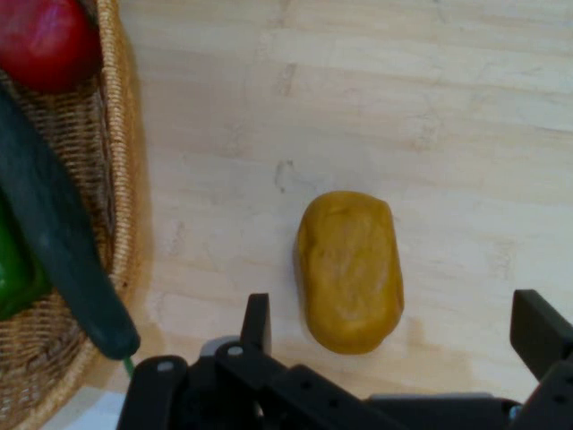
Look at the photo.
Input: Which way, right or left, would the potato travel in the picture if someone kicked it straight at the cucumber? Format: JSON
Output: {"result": "left"}
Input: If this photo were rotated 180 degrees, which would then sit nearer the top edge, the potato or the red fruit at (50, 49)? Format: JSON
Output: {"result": "the potato"}
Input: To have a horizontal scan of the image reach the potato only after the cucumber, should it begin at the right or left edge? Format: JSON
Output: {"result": "left"}
